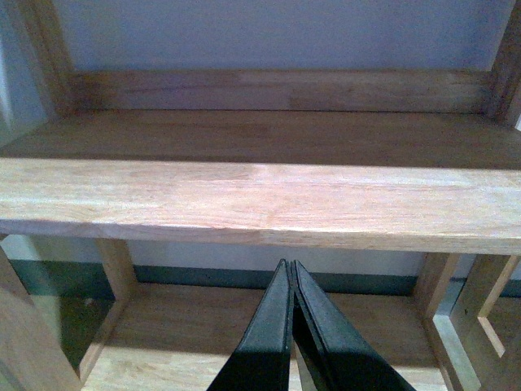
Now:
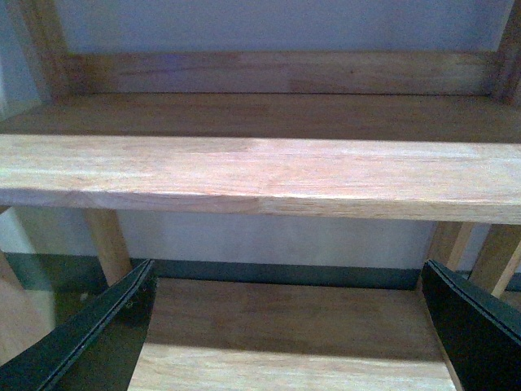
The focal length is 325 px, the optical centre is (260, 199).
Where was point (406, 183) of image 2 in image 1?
[398, 215]
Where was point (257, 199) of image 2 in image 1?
[258, 231]
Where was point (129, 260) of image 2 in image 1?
[133, 267]
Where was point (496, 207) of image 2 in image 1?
[482, 240]
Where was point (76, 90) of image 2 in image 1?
[81, 106]
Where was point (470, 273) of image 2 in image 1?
[465, 279]
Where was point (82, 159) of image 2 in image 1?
[91, 187]
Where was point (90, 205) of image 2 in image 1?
[101, 236]
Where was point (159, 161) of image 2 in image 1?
[165, 190]
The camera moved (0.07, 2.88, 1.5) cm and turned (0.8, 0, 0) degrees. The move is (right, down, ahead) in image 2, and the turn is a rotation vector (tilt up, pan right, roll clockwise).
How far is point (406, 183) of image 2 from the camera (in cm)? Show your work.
Match in image 1: (398, 215)
Lens distortion: small
Corrected for the turn = (398, 215) rotated by (-0.8, 0, 0) degrees = (398, 220)
Parallax in y = 220 − 183 = 37 px
Pixels from centre = 220 − 199 = 21 px
Depth = (focal length × move down − pixels from centre × move ahead) / parallax = (325 × 2.88 − 21 × 1.5) / 37 = (936 − 31.5) / 37 = 904.5 / 37 = 24.4 cm
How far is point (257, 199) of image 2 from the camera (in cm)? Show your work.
Match in image 1: (258, 231)
Lens distortion: small
Corrected for the turn = (258, 231) rotated by (-0.8, 0, 0) degrees = (258, 236)
Parallax in y = 236 − 199 = 37 px
Pixels from centre = 236 − 199 = 37 px
Depth = (focal length × move down − pixels from centre × move ahead) / parallax = (325 × 2.88 − 37 × 1.5) / 37 = (936 − 55.5) / 37 = 880.5 / 37 = 23.8 cm
